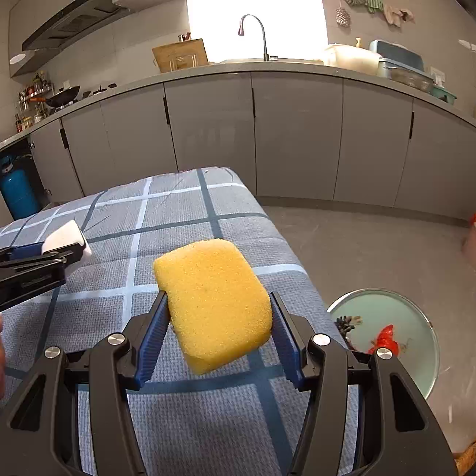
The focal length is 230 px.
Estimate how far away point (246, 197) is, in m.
0.353
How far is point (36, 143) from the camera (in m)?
1.229
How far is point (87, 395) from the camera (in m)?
0.128
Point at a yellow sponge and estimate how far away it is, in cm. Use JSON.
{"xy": [219, 303], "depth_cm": 11.0}
